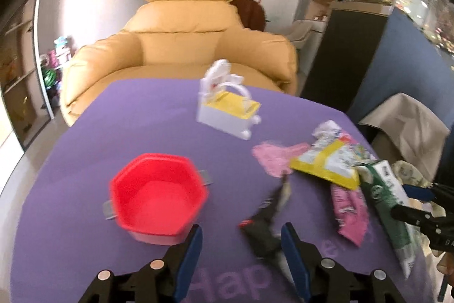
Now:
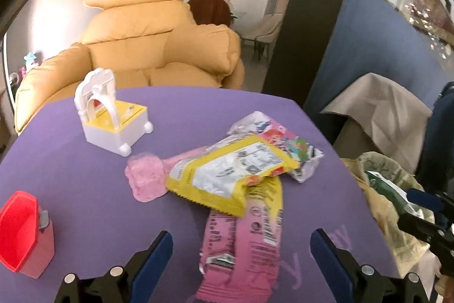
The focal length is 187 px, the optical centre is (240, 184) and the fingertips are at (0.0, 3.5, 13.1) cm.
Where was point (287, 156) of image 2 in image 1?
[357, 157]
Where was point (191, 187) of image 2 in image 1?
[323, 169]
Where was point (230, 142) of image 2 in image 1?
[328, 142]
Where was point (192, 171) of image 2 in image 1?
[324, 159]
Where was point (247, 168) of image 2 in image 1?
[345, 162]
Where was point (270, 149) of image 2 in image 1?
[350, 151]
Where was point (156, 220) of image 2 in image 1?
[292, 192]
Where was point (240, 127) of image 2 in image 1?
[324, 132]
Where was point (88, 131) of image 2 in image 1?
[206, 112]
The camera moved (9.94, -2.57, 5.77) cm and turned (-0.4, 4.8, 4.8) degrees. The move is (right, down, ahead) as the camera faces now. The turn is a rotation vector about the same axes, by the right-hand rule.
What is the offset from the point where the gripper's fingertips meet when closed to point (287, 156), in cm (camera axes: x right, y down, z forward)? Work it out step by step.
Match in image 1: (357, 157)
Lens distortion: too large to triangulate
Depth ≈ 18.8 cm
Right of the camera ≈ 4.9 cm
Down from the camera ≈ -2.9 cm
From the fingertips = (right, down, depth) - fingertips = (4.9, -2.9, 18.8) - (0.0, 3.5, 13.1) = (4.9, -6.4, 5.7) cm
Between the fingers? no
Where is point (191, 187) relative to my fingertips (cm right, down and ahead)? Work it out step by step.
Match in image 1: (323, 169)
Lens distortion: too large to triangulate
Depth ≈ 12.3 cm
Right of the camera = (x - centre x) × depth / focal length = (191 - 240) × 12.3 / 187 = -3.2 cm
Down from the camera = (y - centre y) × depth / focal length = (187 - 184) × 12.3 / 187 = 0.2 cm
From the fingertips = (right, down, depth) - fingertips = (-3.2, 0.2, 12.3) - (0.0, 3.5, 13.1) = (-3.2, -3.3, -0.8) cm
Between the fingers? no
